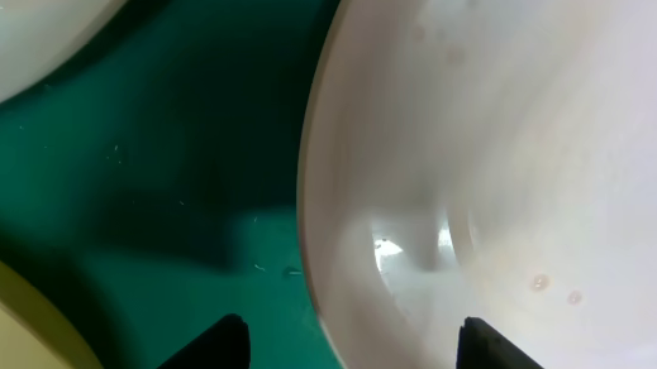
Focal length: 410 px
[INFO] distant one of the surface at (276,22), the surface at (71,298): The surface at (71,298).
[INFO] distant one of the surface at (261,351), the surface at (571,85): The surface at (261,351).
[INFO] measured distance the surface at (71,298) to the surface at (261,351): 0.05 m.
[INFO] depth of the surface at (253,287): 0.11 m.
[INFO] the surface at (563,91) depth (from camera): 0.10 m.
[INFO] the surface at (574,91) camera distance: 0.10 m.
